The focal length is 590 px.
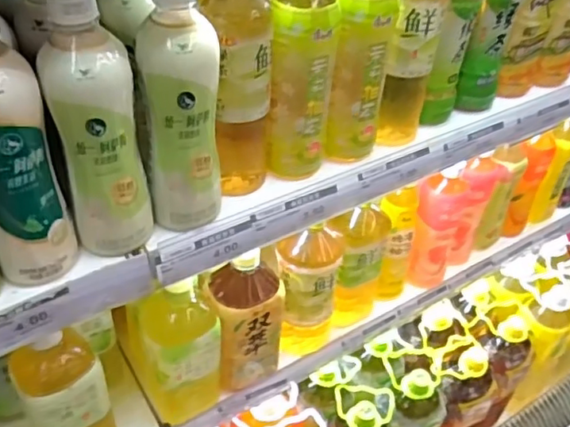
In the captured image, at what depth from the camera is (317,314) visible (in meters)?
0.748

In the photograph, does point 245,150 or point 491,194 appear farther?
point 491,194

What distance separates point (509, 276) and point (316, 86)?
2.366 feet

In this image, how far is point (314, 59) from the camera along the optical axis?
0.502 m

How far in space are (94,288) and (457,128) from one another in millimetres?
434

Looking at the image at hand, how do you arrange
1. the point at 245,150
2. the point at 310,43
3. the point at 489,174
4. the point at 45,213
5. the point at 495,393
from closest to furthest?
the point at 45,213
the point at 310,43
the point at 245,150
the point at 489,174
the point at 495,393

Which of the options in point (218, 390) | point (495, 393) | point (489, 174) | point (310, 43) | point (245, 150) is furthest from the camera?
point (495, 393)

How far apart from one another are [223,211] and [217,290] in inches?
5.88

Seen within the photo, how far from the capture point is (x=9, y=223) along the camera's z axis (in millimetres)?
424

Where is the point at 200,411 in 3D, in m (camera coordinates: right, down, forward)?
(-0.103, 0.240, 0.715)

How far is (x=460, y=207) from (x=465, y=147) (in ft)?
0.497

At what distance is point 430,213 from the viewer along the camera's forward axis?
813 millimetres

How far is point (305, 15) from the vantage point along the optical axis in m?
0.479

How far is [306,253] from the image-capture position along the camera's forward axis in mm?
703

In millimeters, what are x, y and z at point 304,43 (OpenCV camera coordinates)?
(16, -141, 486)

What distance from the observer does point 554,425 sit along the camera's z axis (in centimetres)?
120.2

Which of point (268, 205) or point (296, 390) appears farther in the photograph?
point (296, 390)

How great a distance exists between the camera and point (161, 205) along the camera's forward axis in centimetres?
50.7

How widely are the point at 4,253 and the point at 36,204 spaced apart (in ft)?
0.174

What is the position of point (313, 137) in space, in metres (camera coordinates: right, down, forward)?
(0.028, -0.072, 0.561)

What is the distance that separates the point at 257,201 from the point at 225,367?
24.0 centimetres

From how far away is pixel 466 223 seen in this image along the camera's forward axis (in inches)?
34.60

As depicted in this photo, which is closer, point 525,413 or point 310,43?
point 310,43
